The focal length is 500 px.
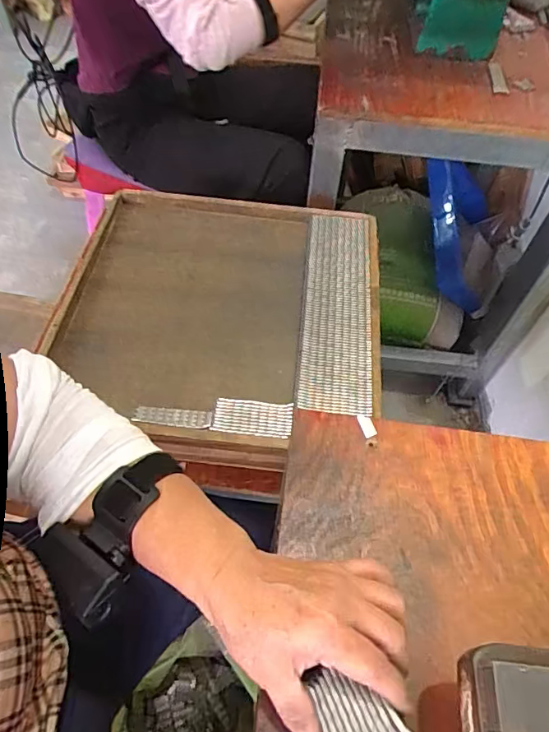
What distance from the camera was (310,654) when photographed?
0.874ft

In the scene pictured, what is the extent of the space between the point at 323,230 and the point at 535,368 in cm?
60.1

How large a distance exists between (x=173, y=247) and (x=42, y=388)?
42.4cm

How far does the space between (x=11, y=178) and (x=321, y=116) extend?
1.408 meters

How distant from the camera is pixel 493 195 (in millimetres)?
1256

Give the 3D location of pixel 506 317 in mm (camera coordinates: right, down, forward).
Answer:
(517, -109, 1105)

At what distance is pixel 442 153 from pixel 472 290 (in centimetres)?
40.8

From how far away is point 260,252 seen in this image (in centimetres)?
71.9

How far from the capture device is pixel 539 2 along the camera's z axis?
0.878 meters

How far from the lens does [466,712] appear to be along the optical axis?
24.8 centimetres

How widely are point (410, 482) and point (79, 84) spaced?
3.216 feet

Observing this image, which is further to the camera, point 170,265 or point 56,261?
point 56,261

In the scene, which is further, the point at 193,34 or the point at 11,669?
the point at 193,34

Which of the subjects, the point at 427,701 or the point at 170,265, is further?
the point at 170,265

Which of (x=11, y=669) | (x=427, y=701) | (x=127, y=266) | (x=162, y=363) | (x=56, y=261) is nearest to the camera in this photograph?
(x=11, y=669)

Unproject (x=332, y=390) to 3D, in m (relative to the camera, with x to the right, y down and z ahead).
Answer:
(0.068, 0.028, 0.580)

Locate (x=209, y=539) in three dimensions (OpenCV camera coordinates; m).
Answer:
(-0.041, 0.108, 0.310)

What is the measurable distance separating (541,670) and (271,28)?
2.699ft

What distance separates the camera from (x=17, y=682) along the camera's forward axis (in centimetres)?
26.8

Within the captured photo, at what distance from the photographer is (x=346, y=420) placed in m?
0.411

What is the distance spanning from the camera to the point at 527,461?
0.395 metres

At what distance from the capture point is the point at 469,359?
1180 millimetres

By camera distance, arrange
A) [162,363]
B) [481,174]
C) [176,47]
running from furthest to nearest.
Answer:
[481,174]
[176,47]
[162,363]
